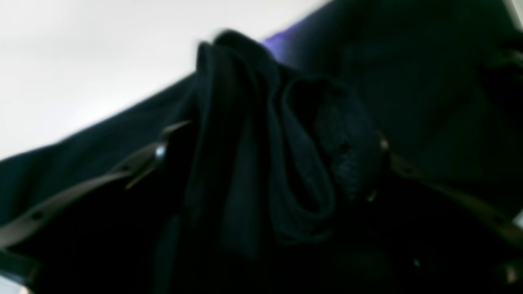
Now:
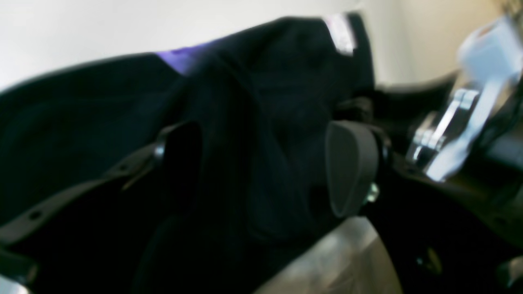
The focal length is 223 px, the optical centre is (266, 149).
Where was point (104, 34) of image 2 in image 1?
[187, 51]
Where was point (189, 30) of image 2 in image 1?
[259, 25]
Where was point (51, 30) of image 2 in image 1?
[149, 59]
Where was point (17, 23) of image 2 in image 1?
[127, 60]
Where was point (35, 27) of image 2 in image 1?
[138, 60]
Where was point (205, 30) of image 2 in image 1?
[275, 20]
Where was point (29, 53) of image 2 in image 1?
[137, 82]
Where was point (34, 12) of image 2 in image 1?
[137, 47]
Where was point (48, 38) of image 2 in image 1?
[148, 66]
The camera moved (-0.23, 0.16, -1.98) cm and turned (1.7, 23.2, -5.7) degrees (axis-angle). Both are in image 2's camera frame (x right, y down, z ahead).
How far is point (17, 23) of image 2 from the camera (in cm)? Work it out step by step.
In image 1: (127, 60)
Lens distortion: too large to triangulate
Depth by eye ~ 15.4 cm
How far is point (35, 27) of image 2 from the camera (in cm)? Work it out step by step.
In image 1: (138, 60)
Lens distortion: too large to triangulate
Depth by eye ~ 15.8 cm
